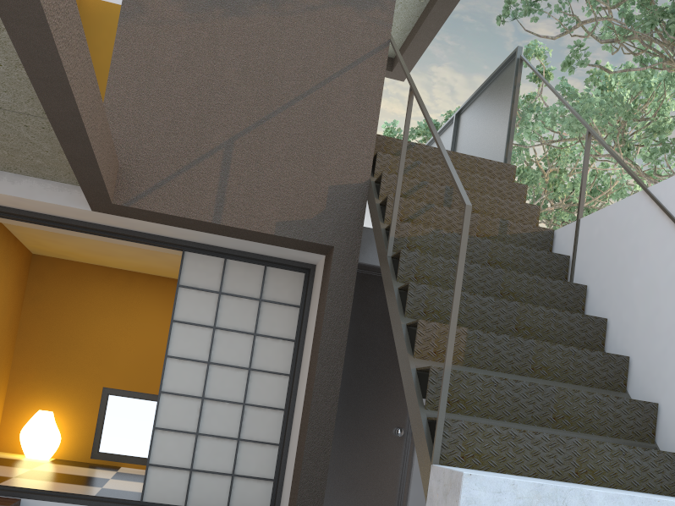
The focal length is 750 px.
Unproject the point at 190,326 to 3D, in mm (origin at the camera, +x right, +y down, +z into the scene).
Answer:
(-1068, 533, 5429)

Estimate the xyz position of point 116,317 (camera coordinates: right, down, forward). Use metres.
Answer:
(-2.35, 0.69, 7.94)

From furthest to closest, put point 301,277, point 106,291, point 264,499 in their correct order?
point 106,291, point 301,277, point 264,499

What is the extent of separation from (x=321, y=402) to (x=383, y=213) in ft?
4.15

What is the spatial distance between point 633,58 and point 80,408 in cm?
631

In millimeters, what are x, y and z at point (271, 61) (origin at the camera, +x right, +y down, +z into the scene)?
(-429, -1244, 5110)

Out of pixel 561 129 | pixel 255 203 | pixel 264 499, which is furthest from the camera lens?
pixel 561 129

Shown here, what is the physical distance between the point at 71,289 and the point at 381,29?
446 cm

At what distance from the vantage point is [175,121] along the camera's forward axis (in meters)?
4.90

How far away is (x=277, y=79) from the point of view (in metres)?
5.10

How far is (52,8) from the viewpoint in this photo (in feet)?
8.48

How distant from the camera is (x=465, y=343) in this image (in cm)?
348

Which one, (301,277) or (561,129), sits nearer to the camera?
(301,277)

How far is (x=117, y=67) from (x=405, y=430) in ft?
10.1

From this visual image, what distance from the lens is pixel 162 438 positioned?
206 inches

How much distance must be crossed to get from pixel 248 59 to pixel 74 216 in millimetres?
1580

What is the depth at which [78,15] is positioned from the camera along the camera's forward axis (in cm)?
299

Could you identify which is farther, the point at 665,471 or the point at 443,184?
the point at 443,184

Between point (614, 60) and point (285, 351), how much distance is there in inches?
606

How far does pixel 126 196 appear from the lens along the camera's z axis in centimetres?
474

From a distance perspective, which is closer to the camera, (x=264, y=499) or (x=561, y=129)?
(x=264, y=499)

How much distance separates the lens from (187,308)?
5.45 meters

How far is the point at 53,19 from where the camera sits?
103 inches
